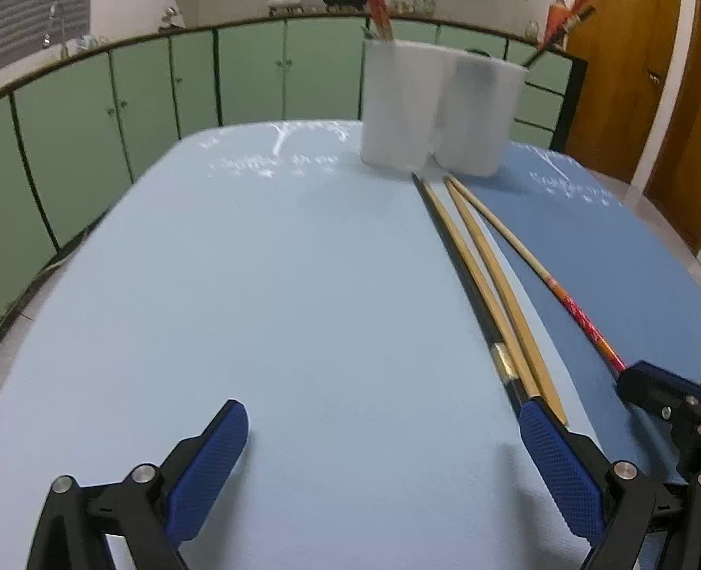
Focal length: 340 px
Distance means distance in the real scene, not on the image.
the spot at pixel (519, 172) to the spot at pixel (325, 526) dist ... 376 mm
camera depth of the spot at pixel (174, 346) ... 152 mm
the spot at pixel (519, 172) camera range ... 334 mm
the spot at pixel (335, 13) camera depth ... 1393 mm
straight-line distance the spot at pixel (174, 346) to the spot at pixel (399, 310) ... 117 mm
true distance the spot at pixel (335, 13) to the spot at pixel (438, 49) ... 1736 mm
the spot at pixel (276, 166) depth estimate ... 306 mm
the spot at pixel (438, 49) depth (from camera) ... 225 mm
